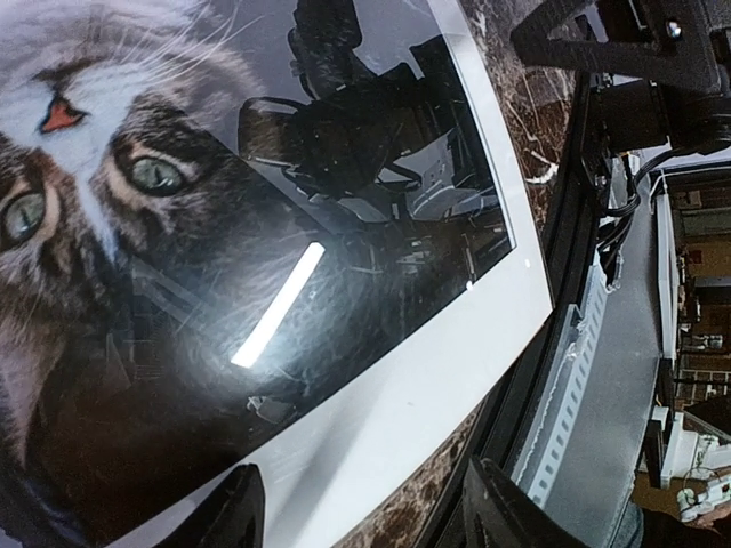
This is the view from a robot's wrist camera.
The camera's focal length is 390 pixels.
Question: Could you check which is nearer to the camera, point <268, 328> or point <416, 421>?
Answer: point <268, 328>

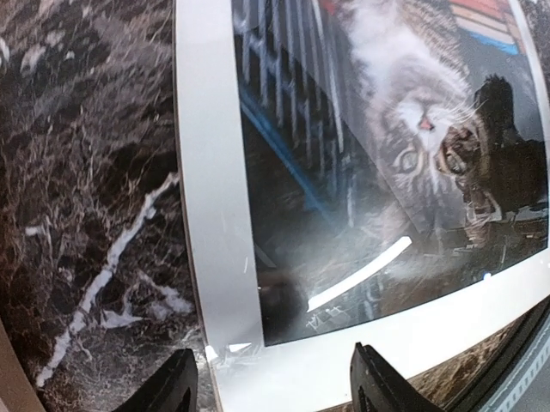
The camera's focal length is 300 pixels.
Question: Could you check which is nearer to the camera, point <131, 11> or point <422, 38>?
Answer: point <131, 11>

